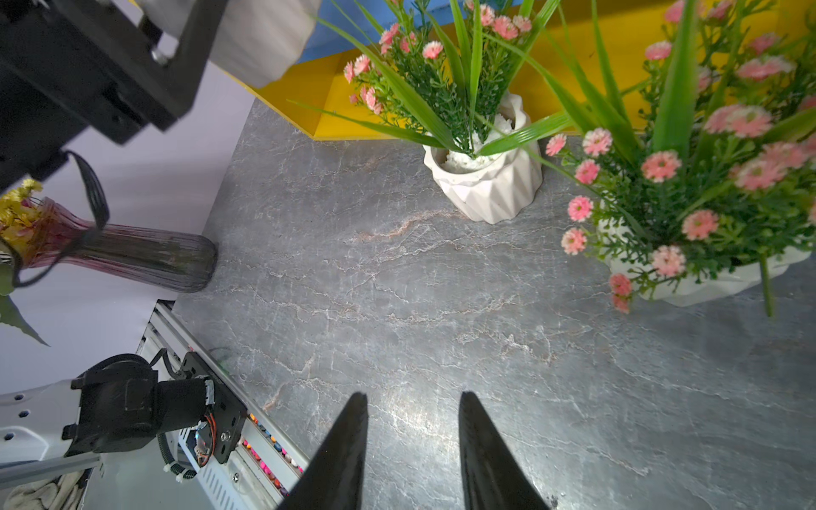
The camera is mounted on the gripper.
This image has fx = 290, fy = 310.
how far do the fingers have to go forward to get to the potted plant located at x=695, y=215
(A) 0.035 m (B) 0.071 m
A
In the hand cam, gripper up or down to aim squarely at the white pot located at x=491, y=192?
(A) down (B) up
B
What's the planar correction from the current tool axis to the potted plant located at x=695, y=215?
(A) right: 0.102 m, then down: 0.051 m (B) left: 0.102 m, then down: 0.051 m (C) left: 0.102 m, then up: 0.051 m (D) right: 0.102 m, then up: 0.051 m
D
